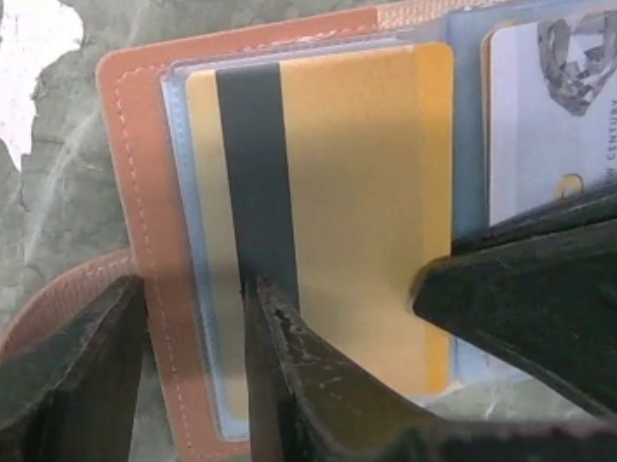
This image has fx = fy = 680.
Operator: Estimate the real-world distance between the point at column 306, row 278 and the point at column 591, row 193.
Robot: 2.5 inches
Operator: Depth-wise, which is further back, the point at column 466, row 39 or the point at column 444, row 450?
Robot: the point at column 466, row 39
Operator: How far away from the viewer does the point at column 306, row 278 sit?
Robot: 6.1 inches
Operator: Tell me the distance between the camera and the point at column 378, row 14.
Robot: 5.8 inches
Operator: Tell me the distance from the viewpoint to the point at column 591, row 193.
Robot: 6.0 inches
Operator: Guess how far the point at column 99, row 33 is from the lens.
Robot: 5.0 inches
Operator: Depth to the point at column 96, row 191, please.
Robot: 5.5 inches
